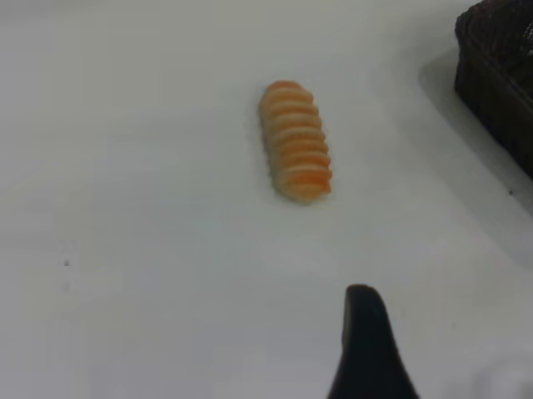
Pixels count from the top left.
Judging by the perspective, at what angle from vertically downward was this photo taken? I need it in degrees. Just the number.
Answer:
27
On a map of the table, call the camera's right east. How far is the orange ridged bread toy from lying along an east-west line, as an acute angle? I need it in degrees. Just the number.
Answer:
80
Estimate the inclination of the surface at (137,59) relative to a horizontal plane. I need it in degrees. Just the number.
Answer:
0
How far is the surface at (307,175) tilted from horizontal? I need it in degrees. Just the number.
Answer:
18
